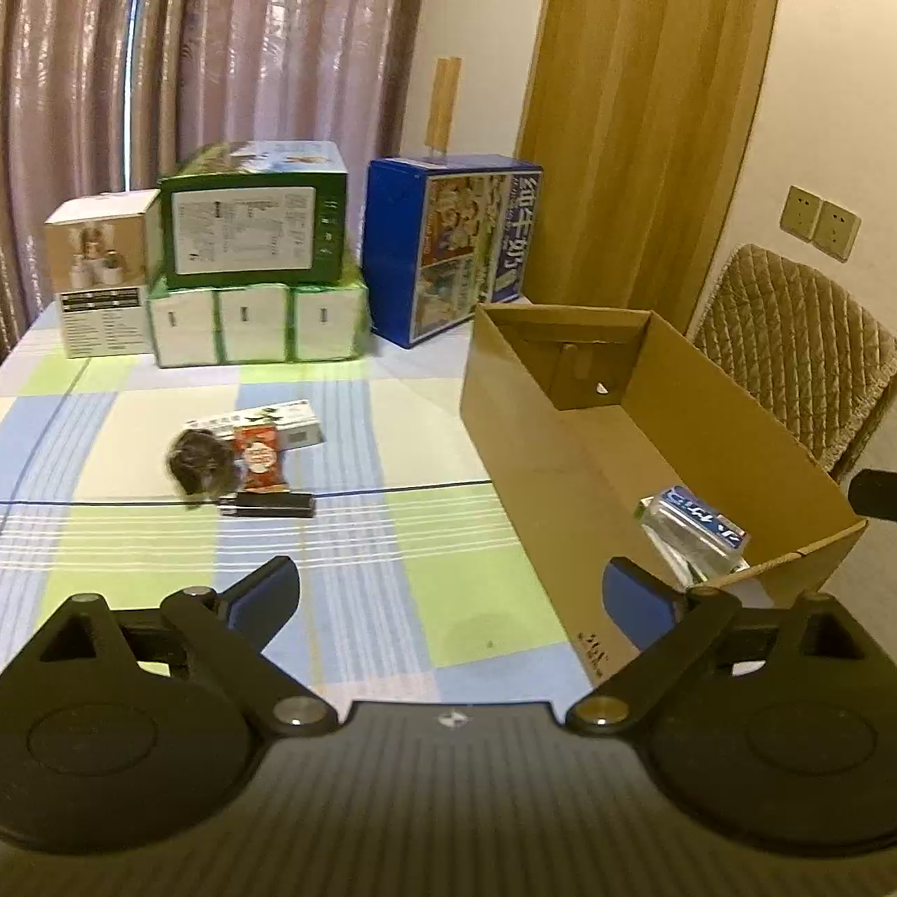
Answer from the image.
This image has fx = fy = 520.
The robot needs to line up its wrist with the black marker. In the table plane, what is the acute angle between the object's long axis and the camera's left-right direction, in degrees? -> 8°.
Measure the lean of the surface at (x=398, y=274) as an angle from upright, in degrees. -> 1°.
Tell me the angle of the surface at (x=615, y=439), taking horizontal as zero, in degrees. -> 2°.
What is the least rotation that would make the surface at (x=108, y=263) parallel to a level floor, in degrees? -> 89°.
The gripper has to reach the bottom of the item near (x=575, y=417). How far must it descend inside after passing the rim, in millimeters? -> 129 mm.
